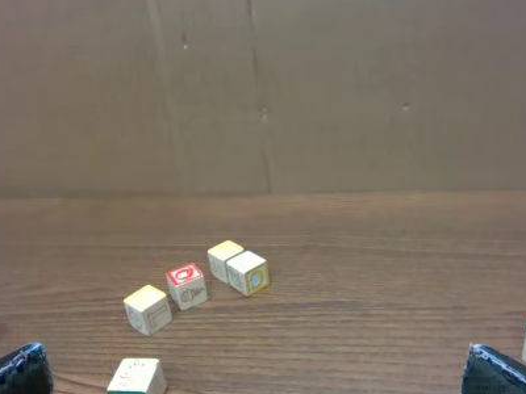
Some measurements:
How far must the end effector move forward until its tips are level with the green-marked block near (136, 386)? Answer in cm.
14.9
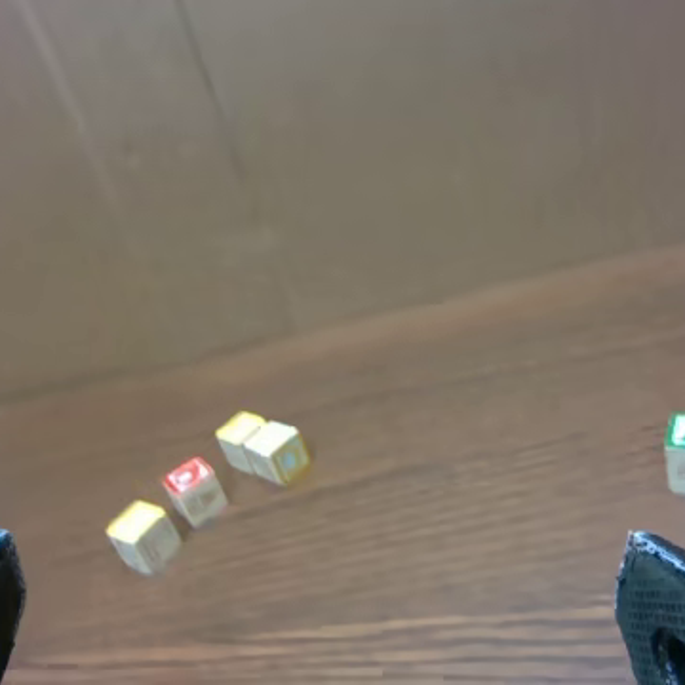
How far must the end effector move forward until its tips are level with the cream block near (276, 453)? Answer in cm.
28.2
